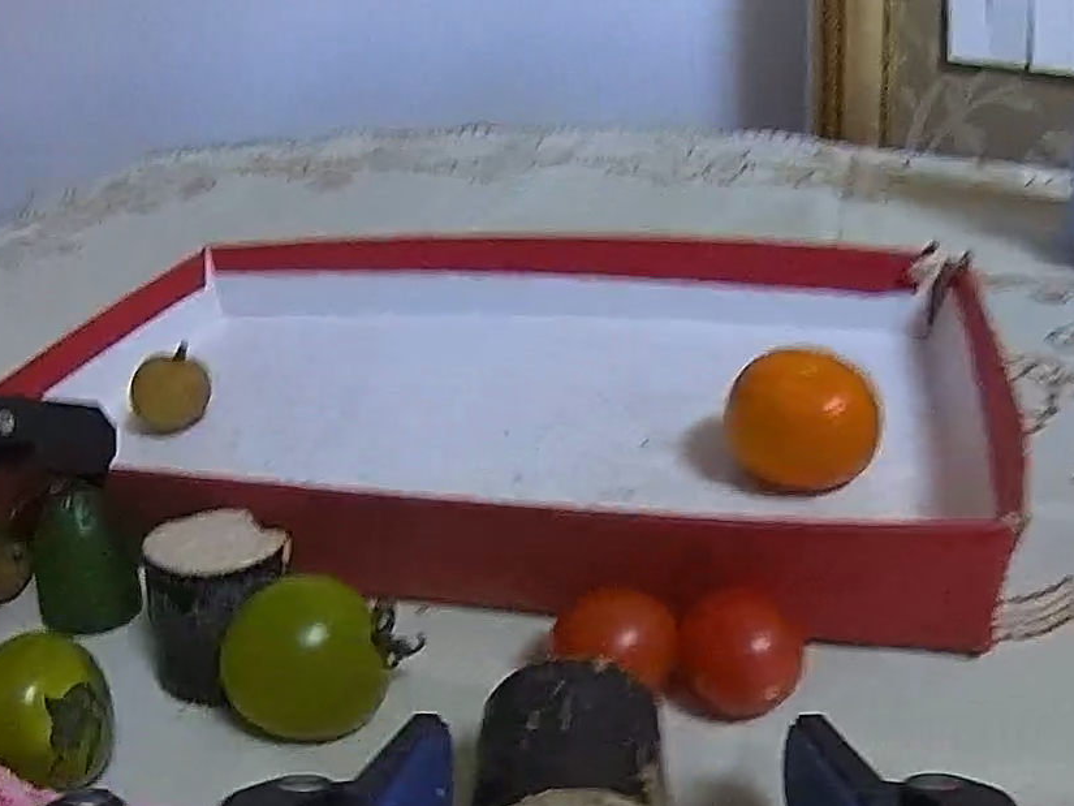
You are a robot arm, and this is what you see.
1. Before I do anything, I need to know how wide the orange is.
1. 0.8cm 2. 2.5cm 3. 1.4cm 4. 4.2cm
4
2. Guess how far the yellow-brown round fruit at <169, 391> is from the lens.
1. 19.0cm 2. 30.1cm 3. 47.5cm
2
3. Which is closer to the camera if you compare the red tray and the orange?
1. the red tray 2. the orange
2
